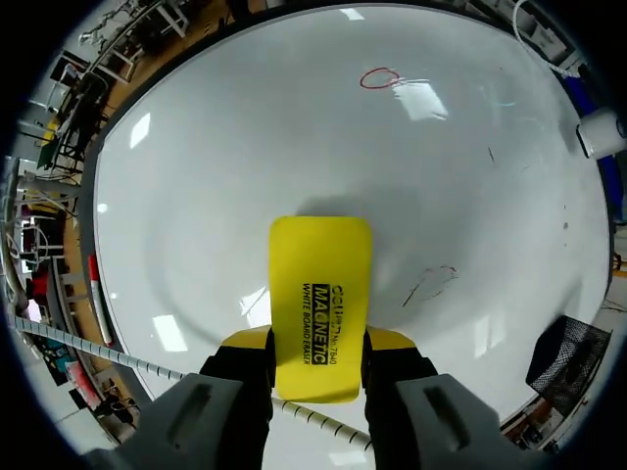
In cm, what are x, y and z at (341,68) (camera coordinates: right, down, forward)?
(1.8, -13.7, 12.2)

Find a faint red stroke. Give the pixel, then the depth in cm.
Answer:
[437, 293], 11.7 cm

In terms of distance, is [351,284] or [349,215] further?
[349,215]

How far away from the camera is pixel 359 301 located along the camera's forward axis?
9.6 centimetres

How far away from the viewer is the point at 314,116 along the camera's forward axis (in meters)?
0.125

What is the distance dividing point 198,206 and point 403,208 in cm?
14.3

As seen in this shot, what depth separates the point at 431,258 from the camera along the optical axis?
0.117 meters

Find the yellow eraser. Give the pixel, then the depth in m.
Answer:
[320,284], 0.096 m

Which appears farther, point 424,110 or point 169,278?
point 169,278

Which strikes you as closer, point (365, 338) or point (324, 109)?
point (365, 338)

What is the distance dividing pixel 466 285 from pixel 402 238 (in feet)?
0.201

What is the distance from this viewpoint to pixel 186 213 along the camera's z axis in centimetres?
13.6

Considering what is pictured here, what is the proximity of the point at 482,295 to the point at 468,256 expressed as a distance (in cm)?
3.4

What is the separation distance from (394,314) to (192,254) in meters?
0.149

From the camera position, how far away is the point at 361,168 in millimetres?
122

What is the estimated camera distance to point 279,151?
0.127 m

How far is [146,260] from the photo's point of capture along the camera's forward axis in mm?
142

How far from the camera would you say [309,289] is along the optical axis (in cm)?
9.6

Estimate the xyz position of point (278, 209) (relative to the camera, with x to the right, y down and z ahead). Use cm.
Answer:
(-2.5, -1.9, 12.8)
